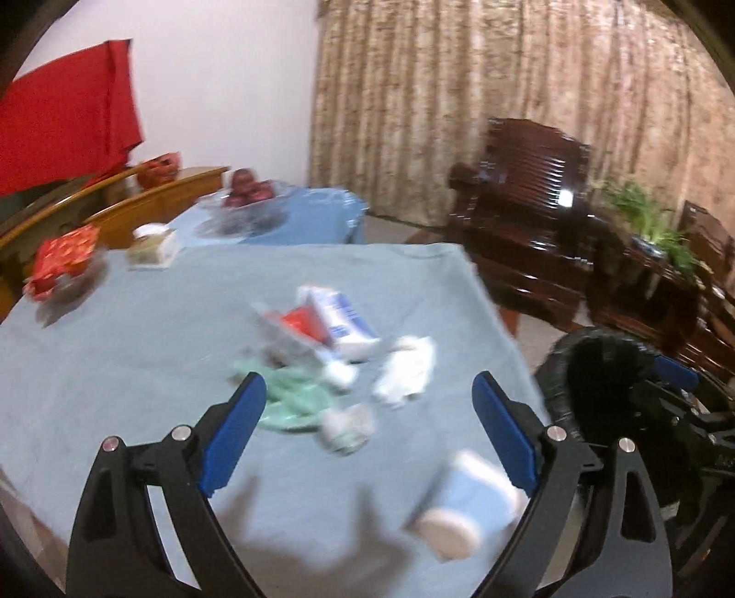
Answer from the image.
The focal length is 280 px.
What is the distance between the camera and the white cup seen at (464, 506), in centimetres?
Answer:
Looks like 15.0 centimetres.
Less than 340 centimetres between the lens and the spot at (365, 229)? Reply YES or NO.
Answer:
YES
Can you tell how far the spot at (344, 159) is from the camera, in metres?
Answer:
About 2.231 metres.
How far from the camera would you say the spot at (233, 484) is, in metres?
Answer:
It's 0.186 metres away.
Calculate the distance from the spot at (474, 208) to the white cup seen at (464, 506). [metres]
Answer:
My estimate is 1.362 metres.
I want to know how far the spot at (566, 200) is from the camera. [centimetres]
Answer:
About 137.4 centimetres.
